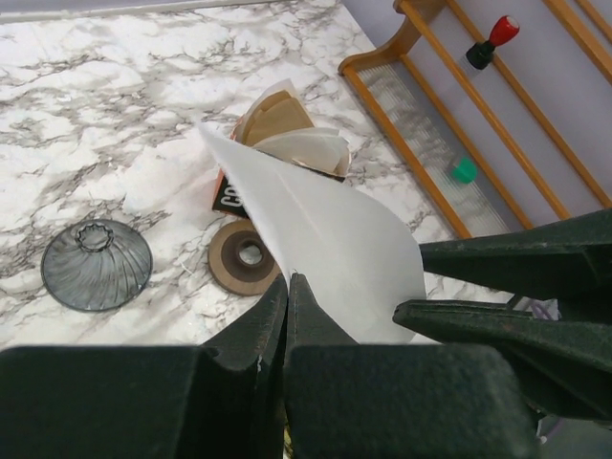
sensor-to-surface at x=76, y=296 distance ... 0.395 m
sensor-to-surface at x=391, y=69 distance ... 0.776 m
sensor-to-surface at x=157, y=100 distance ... 0.531 m
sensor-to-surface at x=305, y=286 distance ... 0.128 m
